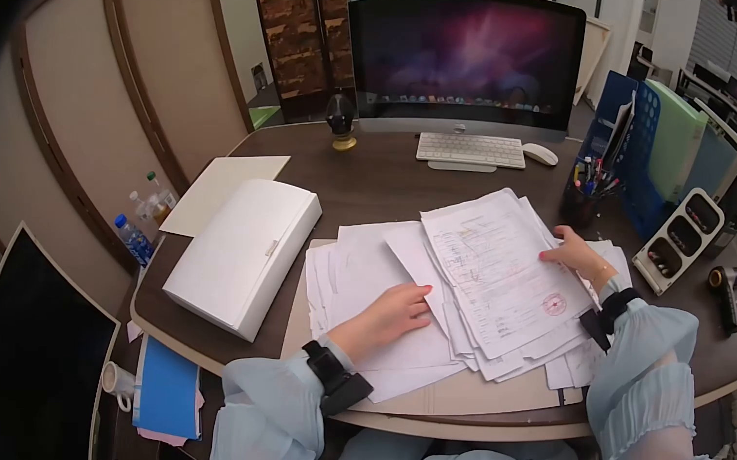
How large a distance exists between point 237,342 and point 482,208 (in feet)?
1.75

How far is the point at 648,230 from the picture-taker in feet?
1.49

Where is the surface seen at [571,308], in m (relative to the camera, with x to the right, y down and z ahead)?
(0.321, 0.125, 0.385)

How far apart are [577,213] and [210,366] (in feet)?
2.60

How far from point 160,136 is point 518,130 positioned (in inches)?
53.87

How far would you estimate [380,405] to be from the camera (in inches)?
14.64

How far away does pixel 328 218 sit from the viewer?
2.084 feet

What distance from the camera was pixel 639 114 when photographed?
458 mm

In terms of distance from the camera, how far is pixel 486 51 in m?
0.52

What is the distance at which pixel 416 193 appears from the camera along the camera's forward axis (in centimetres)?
65.0

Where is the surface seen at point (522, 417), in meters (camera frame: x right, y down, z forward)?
(0.210, 0.271, 0.323)

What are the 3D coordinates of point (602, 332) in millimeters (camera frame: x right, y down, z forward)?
(330, 148, 312)

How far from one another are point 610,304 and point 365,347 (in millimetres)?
354

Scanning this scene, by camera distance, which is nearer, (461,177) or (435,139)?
(461,177)

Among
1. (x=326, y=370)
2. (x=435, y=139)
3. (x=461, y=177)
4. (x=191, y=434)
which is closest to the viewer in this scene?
(x=326, y=370)

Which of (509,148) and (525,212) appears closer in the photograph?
(525,212)

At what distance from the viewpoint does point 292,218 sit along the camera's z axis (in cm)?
56.6

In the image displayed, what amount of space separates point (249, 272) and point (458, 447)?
0.51 m

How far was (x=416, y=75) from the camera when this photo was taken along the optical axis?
122.4cm

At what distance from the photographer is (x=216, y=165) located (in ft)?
2.90

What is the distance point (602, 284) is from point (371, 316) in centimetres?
34.4

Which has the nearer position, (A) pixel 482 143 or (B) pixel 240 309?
(B) pixel 240 309

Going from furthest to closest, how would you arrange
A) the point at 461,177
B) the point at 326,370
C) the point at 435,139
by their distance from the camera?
the point at 435,139
the point at 461,177
the point at 326,370
